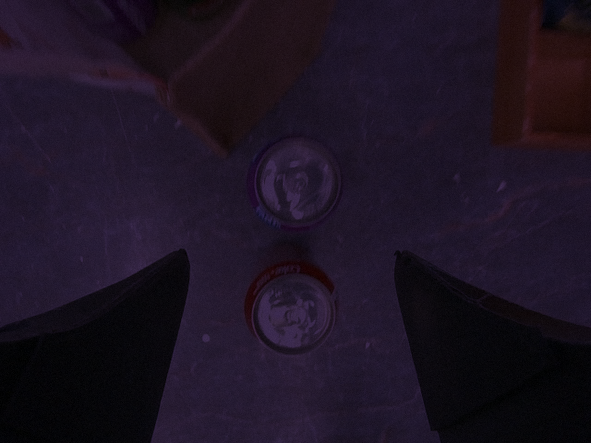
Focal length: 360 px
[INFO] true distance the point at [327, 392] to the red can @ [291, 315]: 170 mm
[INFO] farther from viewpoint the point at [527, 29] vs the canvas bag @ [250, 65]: The point at [527, 29]
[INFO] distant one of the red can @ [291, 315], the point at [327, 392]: The point at [327, 392]
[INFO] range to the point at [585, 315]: 371 mm
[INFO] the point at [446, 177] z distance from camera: 349 mm
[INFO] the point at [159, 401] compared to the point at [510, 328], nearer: The point at [510, 328]
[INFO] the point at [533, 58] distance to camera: 298 mm
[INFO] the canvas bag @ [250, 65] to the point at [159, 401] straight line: 200 mm
